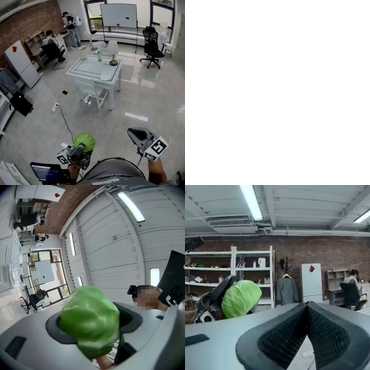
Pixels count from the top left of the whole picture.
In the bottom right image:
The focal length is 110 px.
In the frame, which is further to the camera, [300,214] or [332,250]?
[332,250]

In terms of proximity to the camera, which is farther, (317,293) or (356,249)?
(356,249)

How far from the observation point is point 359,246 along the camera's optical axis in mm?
3281

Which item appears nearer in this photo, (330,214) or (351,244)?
(330,214)

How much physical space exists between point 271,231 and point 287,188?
151.1cm

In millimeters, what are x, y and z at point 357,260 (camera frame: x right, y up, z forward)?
(2814, 507, 3314)

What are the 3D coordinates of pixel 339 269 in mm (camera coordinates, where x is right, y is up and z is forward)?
(1980, 183, 3273)

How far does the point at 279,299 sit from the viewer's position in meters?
2.934

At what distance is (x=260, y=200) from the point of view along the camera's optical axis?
6.896 feet

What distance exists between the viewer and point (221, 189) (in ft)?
5.655

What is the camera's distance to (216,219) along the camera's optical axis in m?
2.649

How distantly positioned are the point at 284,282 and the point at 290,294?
35.1cm

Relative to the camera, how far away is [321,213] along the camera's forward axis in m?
2.511

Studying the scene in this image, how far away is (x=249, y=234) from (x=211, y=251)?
1.413 meters

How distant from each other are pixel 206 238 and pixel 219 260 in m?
0.993

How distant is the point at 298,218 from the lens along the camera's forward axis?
2947mm

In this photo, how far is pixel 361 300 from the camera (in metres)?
2.349
